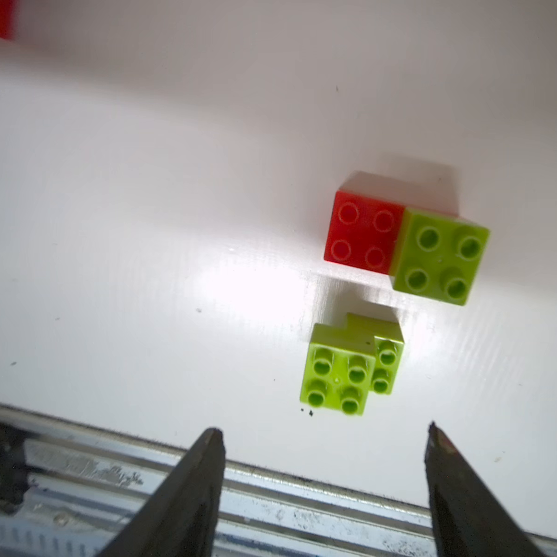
**To center the gripper on the green brick at (441, 258), go left or right?**
Right

**Which do the jaws come closer to, the metal rail at (306, 507) or the small red brick at (362, 233)?**
The small red brick

**Estimate the vertical offset, in the tool frame, from the end-effector axis to the green brick at (441, 258).**
37 millimetres up

**20 millimetres forward along the gripper axis — would that still leave it short of the green brick at (441, 258)? Return a boolean.**
True

